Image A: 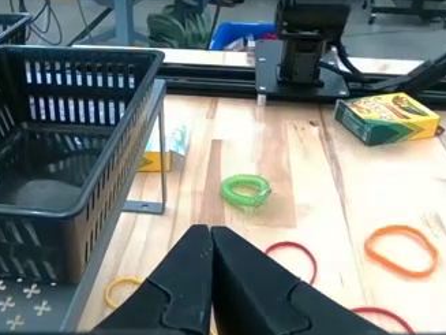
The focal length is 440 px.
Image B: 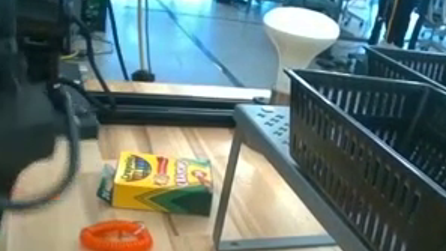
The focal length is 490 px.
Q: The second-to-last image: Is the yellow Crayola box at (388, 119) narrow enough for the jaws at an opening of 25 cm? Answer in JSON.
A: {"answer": true}
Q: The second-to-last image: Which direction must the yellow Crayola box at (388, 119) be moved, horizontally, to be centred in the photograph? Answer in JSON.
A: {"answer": "left"}
